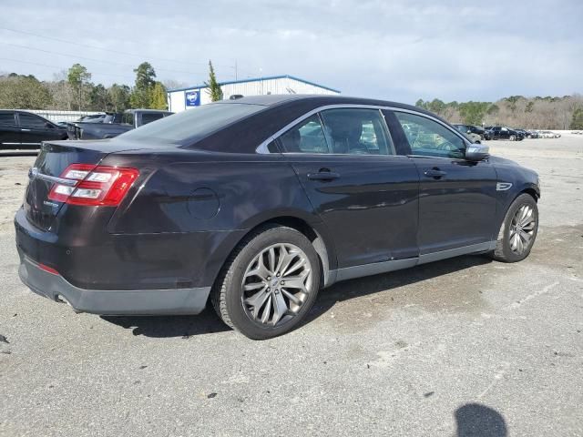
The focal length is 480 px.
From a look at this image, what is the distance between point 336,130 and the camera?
366 cm

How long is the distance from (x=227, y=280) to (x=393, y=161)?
171 centimetres

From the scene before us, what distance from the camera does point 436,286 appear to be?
14.5 feet

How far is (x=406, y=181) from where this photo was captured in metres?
3.86

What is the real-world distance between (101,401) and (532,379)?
2422mm

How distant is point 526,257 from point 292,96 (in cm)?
344

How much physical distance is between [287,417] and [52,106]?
62057mm

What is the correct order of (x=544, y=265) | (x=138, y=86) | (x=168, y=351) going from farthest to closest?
(x=138, y=86) > (x=544, y=265) > (x=168, y=351)

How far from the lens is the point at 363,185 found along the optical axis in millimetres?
3570

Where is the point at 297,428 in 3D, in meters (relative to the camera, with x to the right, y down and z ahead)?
(0.03, 1.02, 2.34)

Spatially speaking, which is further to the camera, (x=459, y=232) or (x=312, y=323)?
(x=459, y=232)

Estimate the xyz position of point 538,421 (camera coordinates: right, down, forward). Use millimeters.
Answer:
(1243, 1023, 2426)

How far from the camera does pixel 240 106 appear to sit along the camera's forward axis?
363 centimetres

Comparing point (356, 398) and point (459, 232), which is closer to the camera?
point (356, 398)

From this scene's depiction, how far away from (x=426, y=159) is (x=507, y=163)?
144 centimetres

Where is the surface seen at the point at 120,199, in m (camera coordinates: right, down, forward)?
(-0.93, -0.10, 2.63)

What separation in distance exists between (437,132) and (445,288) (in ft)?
4.66

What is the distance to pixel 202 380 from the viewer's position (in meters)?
2.74

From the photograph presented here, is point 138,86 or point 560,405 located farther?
point 138,86

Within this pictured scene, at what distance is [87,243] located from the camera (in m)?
2.62

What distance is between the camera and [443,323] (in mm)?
3582

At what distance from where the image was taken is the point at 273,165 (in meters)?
3.16

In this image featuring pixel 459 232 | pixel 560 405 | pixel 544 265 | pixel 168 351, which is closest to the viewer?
pixel 560 405
